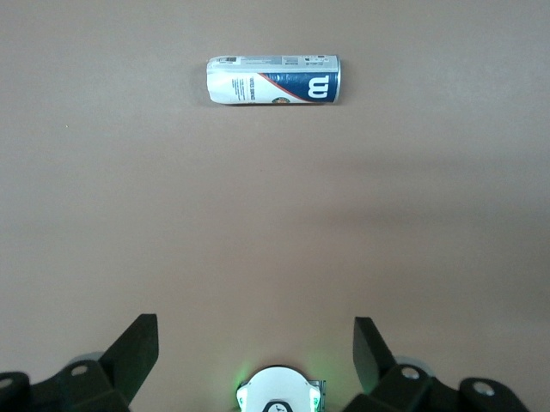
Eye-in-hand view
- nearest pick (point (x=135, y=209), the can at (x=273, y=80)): can at (x=273, y=80)
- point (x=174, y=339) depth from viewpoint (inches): 28.8
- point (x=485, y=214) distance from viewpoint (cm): 65.0
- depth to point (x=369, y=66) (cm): 58.0
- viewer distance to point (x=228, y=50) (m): 0.574
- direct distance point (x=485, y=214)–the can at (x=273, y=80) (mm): 485
